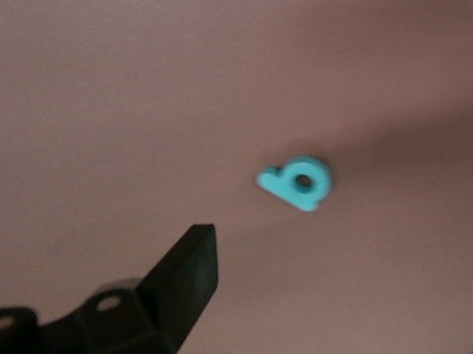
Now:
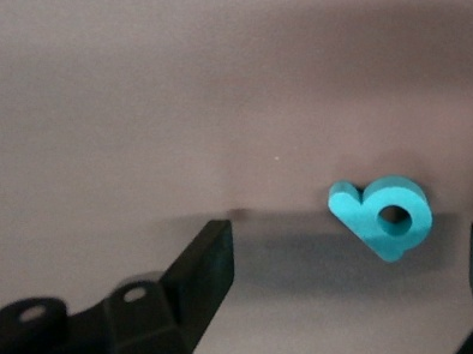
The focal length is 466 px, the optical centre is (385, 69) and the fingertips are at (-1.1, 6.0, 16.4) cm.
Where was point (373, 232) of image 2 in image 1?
[290, 193]
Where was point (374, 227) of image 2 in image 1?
[290, 190]
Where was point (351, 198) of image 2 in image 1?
[272, 176]
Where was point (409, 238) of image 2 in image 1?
[316, 193]
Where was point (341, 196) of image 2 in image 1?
[265, 175]
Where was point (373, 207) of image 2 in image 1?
[287, 178]
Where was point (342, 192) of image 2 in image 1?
[266, 173]
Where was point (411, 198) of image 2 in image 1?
[310, 168]
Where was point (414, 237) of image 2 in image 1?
[320, 192]
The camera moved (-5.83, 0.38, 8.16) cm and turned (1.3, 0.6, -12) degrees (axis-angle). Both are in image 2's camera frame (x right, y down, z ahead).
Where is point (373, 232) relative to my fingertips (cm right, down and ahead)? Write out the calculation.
In image 1: (290, 193)
Lens distortion: small
Corrected for the turn = (290, 193) rotated by (-1.3, -0.6, 12) degrees = (259, 181)
Shift in x = 259 − 373 = -114 px
Pixels from centre = 259 − 385 = -126 px
Depth = (focal length × move right − pixels from centre × move ahead) ÷ shift = (466 × (-5.83) − (-126) × 8.16) ÷ (-114) = (-2716.78 − (-1028.16)) ÷ (-114) = -1688.62 ÷ (-114) = 14.8 cm
Right of the camera = (x − centre x) × depth ÷ focal length = (373 − 385) × 14.8 ÷ 466 = -0.4 cm
Down from the camera = (y − centre y) × depth ÷ focal length = (232 − 69) × 14.8 ÷ 466 = 5.2 cm
From the fingertips = (right, down, depth) − fingertips = (-0.4, 5.2, 14.8) − (-1.1, 6.0, 16.4) = (0.7, -0.8, -1.6) cm
Between the fingers? yes
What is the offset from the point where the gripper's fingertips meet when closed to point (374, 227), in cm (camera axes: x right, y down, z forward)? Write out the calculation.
In image 1: (290, 190)
Lens distortion: small
Corrected for the turn = (290, 190) rotated by (-1.3, -0.6, 12) degrees = (260, 178)
Shift in x = 260 − 374 = -114 px
Pixels from centre = 260 − 385 = -125 px
Depth = (focal length × move right − pixels from centre × move ahead) ÷ shift = (466 × (-5.83) − (-125) × 8.16) ÷ (-114) = (-2716.78 − (-1020)) ÷ (-114) = -1696.78 ÷ (-114) = 14.9 cm
Right of the camera = (x − centre x) × depth ÷ focal length = (374 − 385) × 14.9 ÷ 466 = -0.4 cm
Down from the camera = (y − centre y) × depth ÷ focal length = (227 − 69) × 14.9 ÷ 466 = 5.1 cm
From the fingertips = (right, down, depth) − fingertips = (-0.4, 5.1, 14.9) − (-1.1, 6.0, 16.4) = (0.7, -0.9, -1.5) cm
Between the fingers? maybe
